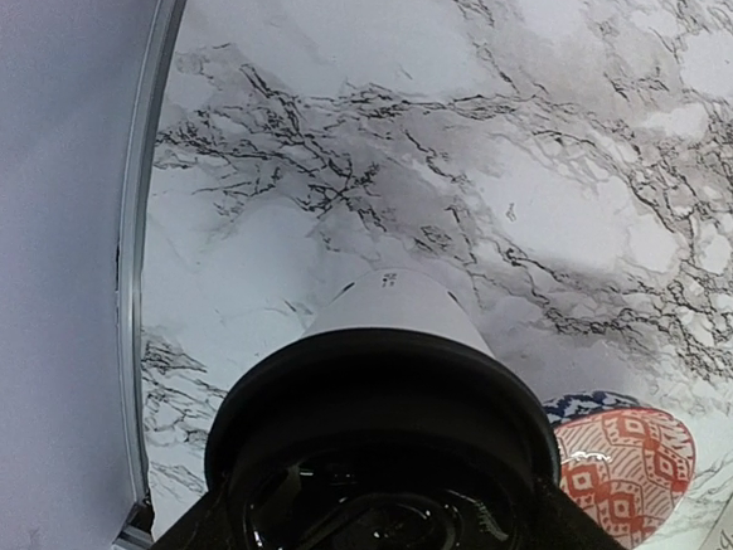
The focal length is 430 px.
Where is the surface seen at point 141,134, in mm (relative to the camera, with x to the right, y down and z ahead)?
(-119, -74, 195)

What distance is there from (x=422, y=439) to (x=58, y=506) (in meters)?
0.29

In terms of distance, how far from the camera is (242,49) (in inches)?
6.69

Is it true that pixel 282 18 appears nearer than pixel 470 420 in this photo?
No

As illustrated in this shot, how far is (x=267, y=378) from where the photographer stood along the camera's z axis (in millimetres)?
80

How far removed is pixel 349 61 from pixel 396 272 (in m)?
0.10

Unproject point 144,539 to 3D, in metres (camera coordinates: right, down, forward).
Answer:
(-0.200, 0.233, 0.293)

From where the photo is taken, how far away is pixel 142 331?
21.6 cm

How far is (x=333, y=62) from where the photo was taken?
0.553 feet

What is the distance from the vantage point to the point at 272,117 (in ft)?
0.58

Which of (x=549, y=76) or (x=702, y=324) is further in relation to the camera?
(x=702, y=324)

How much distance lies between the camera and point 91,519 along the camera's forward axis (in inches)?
9.78

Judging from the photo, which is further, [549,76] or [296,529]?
[549,76]

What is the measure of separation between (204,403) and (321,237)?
4.76 inches

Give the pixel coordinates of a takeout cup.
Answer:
(392, 308)

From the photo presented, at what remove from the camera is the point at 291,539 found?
7.6 centimetres

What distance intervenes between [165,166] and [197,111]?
0.103 feet

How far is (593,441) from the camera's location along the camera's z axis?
7.44 inches
